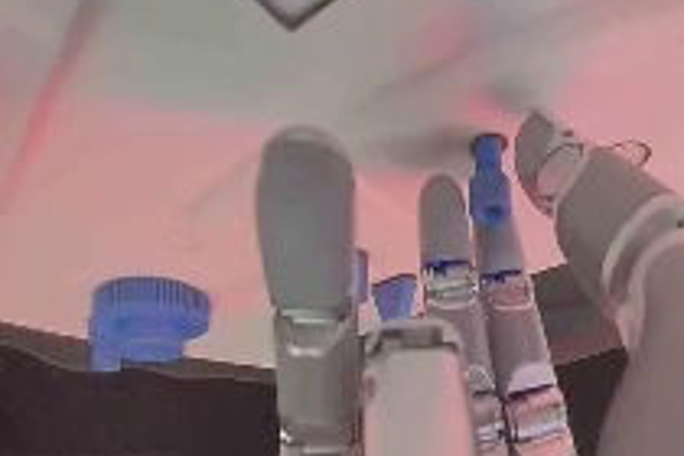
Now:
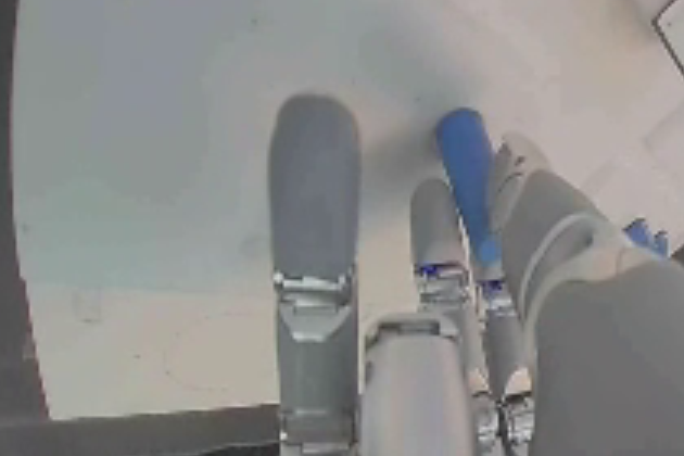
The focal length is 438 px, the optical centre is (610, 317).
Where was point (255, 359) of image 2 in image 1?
out of view
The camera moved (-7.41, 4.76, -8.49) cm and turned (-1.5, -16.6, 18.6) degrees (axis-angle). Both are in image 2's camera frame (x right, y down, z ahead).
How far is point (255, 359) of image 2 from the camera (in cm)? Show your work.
Match in image 1: out of view, so can't triangulate
Depth: about 16.9 cm
